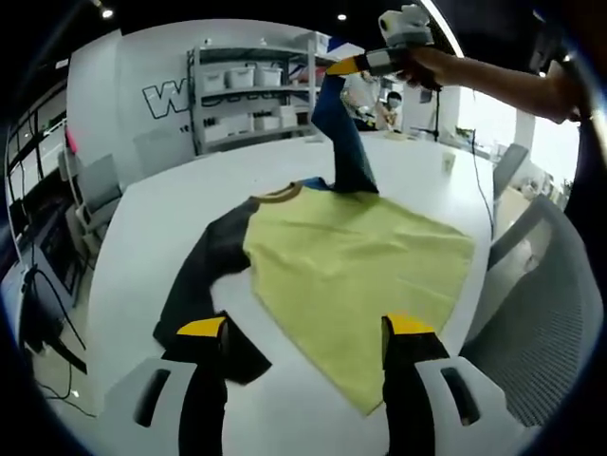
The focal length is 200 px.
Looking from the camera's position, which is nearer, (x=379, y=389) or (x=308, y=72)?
(x=379, y=389)

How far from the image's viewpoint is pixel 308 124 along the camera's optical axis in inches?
98.51

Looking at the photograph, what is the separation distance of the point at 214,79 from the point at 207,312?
230.0 cm

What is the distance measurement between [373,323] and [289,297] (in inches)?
3.97

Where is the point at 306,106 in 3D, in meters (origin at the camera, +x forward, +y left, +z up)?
(2.827, 0.007, 1.942)

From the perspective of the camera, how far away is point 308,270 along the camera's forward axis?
0.859ft

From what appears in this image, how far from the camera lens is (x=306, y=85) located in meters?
2.530

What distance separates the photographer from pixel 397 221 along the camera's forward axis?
0.360 m

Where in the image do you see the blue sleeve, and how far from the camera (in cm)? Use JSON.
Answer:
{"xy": [343, 133], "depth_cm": 31.6}

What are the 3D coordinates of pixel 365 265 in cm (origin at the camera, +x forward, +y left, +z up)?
(27.0, -8.1, -5.2)

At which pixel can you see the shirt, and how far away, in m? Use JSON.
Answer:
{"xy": [355, 271], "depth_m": 0.262}

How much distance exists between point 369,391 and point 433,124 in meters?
2.515

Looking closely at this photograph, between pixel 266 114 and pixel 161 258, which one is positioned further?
pixel 266 114

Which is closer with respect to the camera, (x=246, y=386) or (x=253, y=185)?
(x=246, y=386)

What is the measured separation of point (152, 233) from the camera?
0.349 meters

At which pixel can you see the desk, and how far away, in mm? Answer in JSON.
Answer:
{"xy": [171, 214], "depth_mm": 418}

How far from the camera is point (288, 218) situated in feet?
1.231

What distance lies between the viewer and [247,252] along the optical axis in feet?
0.924

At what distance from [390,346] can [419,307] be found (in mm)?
160

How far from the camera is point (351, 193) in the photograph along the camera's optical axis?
18.15 inches
